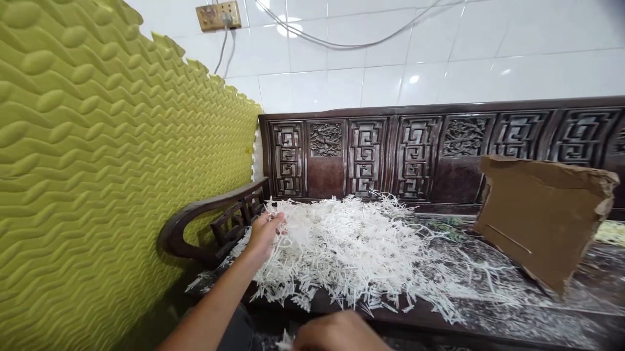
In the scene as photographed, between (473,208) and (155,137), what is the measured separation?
117.9 cm

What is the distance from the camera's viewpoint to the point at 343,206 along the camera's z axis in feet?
2.202

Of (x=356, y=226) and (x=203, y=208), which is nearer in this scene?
(x=203, y=208)

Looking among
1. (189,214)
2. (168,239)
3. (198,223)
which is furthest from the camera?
(198,223)

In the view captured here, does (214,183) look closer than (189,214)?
No

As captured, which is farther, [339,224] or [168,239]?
[339,224]

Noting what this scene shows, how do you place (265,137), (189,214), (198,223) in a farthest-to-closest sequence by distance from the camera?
1. (265,137)
2. (198,223)
3. (189,214)

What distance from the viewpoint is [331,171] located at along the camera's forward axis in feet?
2.425

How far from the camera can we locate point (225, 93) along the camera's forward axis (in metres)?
0.421

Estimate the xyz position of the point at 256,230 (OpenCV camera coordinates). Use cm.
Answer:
(-11.3, 14.5, 31.5)

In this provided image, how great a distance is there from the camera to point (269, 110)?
2.446 ft

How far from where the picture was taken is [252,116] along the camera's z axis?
26.80 inches

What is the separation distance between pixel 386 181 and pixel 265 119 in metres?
0.699

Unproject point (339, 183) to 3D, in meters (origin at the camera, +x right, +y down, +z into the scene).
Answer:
(0.142, 0.039, 0.754)

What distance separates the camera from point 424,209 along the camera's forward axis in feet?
2.479

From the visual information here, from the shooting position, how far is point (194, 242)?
20.11 inches

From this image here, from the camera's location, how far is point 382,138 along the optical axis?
0.697m

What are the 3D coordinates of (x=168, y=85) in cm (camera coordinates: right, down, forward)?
(-22.6, -19.4, 24.2)

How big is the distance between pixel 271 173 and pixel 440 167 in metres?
0.802

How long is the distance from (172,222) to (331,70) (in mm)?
866

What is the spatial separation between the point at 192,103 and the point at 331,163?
55.3cm

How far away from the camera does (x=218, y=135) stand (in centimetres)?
45.6

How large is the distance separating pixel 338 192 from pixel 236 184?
494 mm
